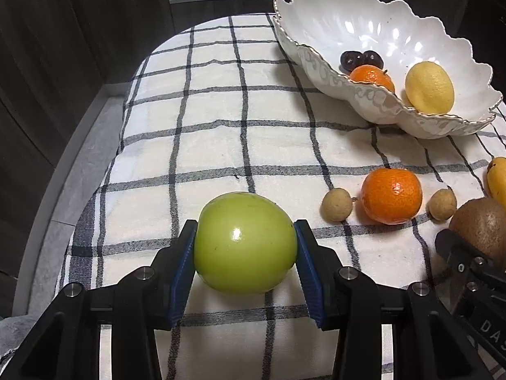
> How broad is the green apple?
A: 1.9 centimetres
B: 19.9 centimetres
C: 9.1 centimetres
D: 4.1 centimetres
D
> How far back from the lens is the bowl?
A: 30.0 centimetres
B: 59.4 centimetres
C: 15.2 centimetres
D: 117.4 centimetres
A
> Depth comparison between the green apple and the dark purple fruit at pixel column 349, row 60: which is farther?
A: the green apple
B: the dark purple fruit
B
